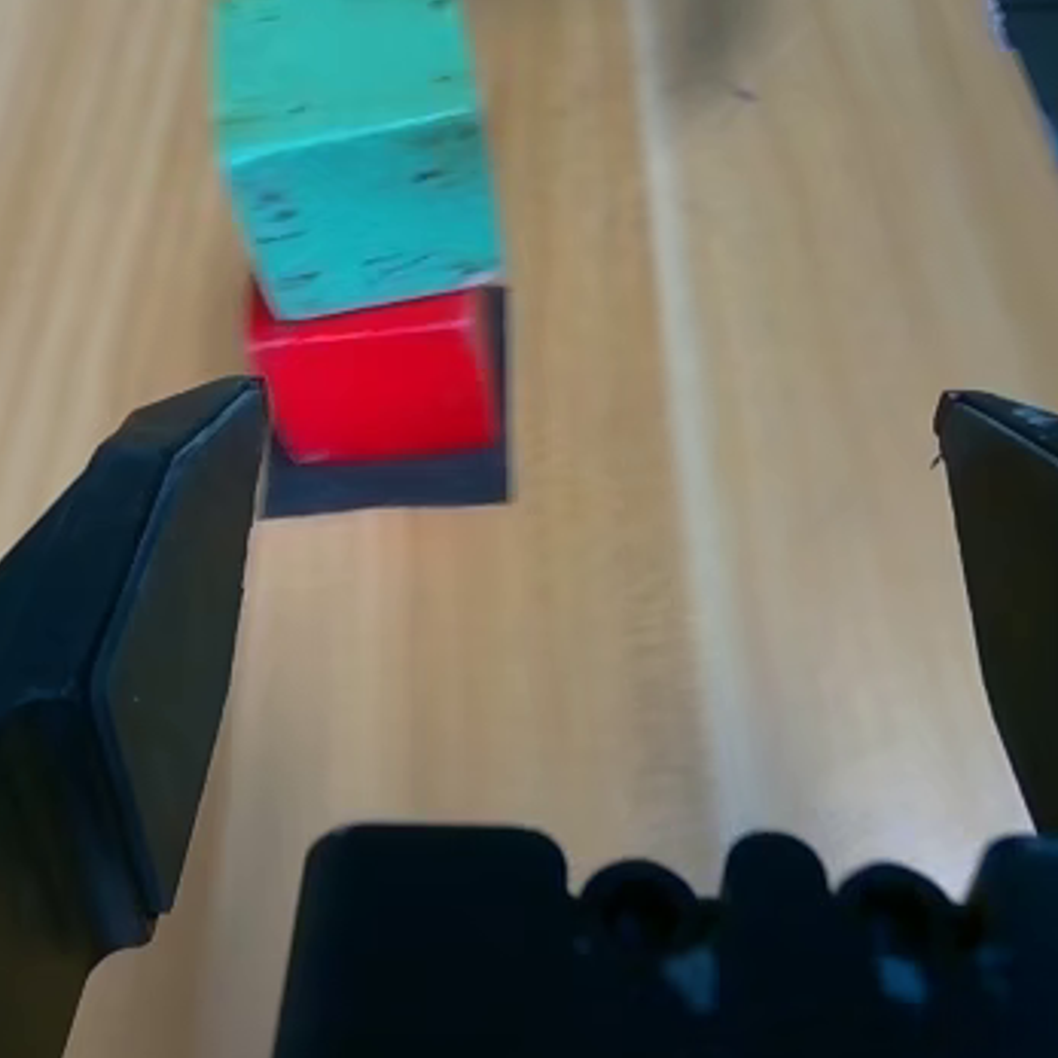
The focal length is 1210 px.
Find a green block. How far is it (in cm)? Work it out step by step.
Pixel: (346, 92)
Edges: (219, 163), (480, 115)
Size in pixels = √((480 - 219)² + (163 - 115)²) = 265 px
Real size ≈ 3.8 cm
Depth = focal length · real size / size in pixels = 1210 · 3.8 / 265 = 17.4 cm
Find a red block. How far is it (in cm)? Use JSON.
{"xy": [391, 382], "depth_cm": 21.1}
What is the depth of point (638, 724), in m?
0.20
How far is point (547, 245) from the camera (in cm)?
26.0
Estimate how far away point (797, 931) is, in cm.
6.0
